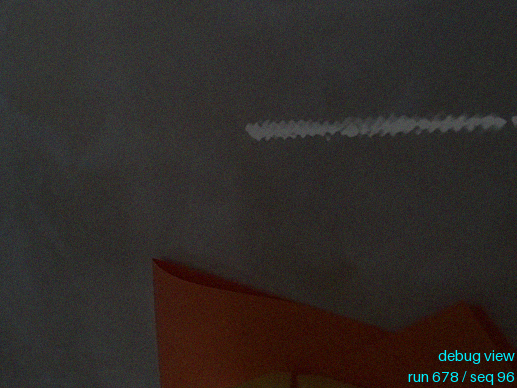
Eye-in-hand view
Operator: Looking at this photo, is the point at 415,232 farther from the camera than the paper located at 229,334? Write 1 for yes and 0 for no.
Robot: 0
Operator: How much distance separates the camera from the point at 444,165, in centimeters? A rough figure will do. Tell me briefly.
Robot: The depth of the point at 444,165 is 6 centimeters.
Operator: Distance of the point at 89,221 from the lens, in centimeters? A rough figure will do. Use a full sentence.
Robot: From where the picture was taken, the point at 89,221 is about 11 centimeters away.
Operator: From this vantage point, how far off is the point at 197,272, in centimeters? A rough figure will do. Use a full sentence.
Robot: Looking through the camera, the point at 197,272 is about 10 centimeters away.
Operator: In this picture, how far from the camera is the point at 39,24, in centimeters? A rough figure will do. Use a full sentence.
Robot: The estimated depth of the point at 39,24 from the camera is 11 centimeters.
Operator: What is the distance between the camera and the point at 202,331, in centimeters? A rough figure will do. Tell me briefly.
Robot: The point at 202,331 sits 9 centimeters from the camera.
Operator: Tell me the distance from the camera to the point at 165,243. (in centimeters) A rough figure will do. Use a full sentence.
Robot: The distance from the camera to the point at 165,243 is 10 centimeters.
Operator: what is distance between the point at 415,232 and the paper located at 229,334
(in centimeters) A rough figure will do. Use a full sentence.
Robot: The distance separating the point at 415,232 and the paper located at 229,334 is roughly 4 centimeters.
